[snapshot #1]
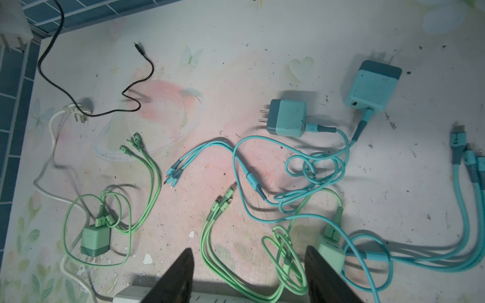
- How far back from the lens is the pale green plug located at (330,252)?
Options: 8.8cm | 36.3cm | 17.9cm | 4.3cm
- 17.9cm
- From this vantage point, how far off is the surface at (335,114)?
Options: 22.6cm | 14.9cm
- 22.6cm
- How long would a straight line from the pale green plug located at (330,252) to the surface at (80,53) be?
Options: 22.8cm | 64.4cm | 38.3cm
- 64.4cm
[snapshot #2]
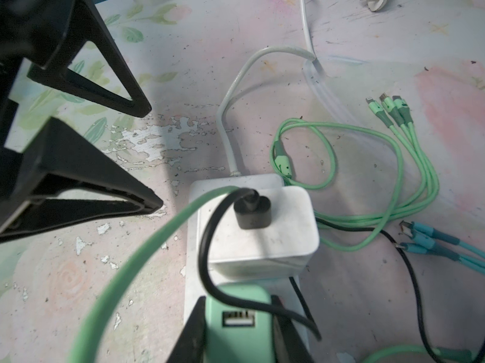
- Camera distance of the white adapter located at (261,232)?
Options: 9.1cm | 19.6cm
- 9.1cm
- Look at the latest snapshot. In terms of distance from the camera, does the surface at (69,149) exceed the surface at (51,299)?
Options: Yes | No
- No
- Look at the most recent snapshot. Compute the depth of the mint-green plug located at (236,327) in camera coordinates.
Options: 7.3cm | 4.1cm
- 7.3cm
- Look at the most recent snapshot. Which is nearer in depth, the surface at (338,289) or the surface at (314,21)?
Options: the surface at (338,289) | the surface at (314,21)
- the surface at (338,289)
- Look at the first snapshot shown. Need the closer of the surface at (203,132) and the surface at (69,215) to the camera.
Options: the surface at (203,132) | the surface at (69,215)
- the surface at (203,132)
